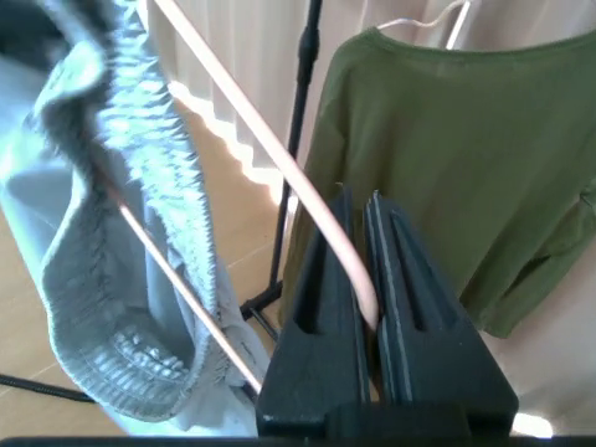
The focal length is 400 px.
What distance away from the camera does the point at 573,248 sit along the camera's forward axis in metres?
0.592

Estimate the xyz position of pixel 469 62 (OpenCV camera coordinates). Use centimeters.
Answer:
(18.5, -17.3, 41.7)

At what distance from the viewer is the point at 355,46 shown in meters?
0.431

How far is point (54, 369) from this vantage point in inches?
43.80

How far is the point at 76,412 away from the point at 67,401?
0.129ft

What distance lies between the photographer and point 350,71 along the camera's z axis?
0.449 m

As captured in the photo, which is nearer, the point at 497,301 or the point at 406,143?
the point at 406,143

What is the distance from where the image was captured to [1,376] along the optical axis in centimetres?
108.6

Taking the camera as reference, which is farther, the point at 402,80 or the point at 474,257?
the point at 474,257

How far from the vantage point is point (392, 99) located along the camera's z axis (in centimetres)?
45.5

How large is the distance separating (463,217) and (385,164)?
15.6 centimetres

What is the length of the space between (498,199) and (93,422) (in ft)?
3.518

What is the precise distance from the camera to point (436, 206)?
0.554 metres

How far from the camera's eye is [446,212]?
567 mm

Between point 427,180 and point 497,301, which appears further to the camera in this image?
point 497,301

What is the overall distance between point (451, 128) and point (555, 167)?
0.158 meters

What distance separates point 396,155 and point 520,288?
16.07 inches

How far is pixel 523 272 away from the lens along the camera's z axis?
69.7cm

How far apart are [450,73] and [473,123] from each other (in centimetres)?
7.0

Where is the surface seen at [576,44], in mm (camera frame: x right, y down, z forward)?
(289, -186, 392)

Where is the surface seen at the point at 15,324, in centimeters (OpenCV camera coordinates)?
(-78.4, 28.2, 117.9)
